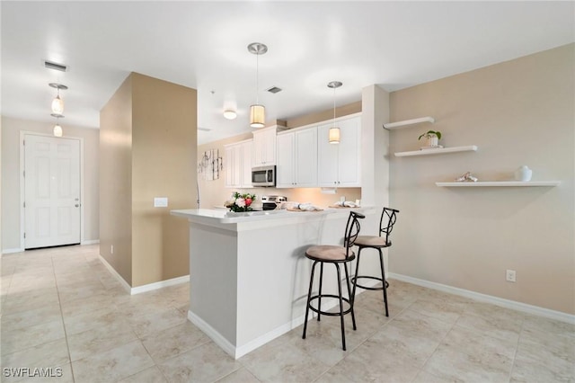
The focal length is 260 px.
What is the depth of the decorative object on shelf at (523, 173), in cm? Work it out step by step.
Edge pixels: (515, 173), (532, 173)
Real size ≈ 17.8 cm
Size in the image = 532 - 515 = 17 px
Depth = focal length × real size / size in the image = 260 × 17.8 / 17 = 272.2 cm
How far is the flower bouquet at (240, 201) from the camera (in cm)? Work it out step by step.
Edge pixels: (225, 202), (253, 201)
Real size ≈ 25.7 cm
Size in the image = √((253 - 225)² + (202 - 201)²) = 28 px
Depth = focal length × real size / size in the image = 260 × 25.7 / 28 = 238.6 cm
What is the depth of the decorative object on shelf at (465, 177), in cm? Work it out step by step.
Edge pixels: (456, 178), (477, 178)
Real size ≈ 25.8 cm
Size in the image = 477 - 456 = 21 px
Depth = focal length × real size / size in the image = 260 × 25.8 / 21 = 319.4 cm
